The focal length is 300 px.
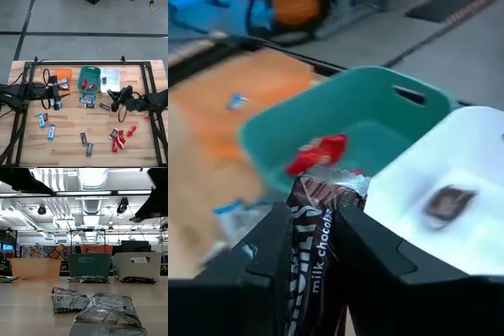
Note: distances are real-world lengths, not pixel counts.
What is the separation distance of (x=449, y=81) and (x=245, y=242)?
85.79 inches

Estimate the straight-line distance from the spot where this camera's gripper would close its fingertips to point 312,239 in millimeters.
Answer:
15

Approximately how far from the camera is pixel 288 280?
80mm

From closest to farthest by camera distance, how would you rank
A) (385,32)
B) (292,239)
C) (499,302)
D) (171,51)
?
(499,302) < (292,239) < (171,51) < (385,32)

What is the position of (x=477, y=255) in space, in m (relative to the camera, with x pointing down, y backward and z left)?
(0.075, -0.283, -0.120)

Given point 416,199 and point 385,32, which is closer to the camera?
point 416,199

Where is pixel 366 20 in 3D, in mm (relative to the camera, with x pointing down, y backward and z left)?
(-1432, -3015, -286)

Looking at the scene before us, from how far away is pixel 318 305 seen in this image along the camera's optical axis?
89mm

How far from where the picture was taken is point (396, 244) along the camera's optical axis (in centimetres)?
7.8

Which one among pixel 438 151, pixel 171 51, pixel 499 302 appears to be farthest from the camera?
pixel 171 51

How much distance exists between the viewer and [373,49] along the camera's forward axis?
8.211ft

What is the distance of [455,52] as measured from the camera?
91.36 inches

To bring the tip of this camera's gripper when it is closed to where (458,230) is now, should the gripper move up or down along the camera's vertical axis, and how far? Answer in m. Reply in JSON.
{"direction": "down", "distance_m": 0.040}

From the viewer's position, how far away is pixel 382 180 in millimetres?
257

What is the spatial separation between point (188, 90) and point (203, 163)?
0.12 meters

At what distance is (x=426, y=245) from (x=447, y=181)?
83 millimetres

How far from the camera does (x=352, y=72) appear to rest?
1.273 ft

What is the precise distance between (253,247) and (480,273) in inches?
9.98

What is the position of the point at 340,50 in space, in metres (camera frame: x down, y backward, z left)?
(-0.971, -2.560, -0.029)

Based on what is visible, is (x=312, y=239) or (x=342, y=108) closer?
(x=312, y=239)

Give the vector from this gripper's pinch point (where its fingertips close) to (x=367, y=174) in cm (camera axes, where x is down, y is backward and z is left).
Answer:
(-1.1, -25.4, -4.1)

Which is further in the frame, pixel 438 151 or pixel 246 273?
pixel 438 151

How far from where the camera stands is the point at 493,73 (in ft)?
6.79

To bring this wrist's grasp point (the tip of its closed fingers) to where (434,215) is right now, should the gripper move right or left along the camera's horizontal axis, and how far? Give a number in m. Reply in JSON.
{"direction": "right", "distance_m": 0.097}

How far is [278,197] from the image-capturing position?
31.3cm

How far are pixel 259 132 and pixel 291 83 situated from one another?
0.12m

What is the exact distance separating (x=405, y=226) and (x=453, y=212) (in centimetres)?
4.6
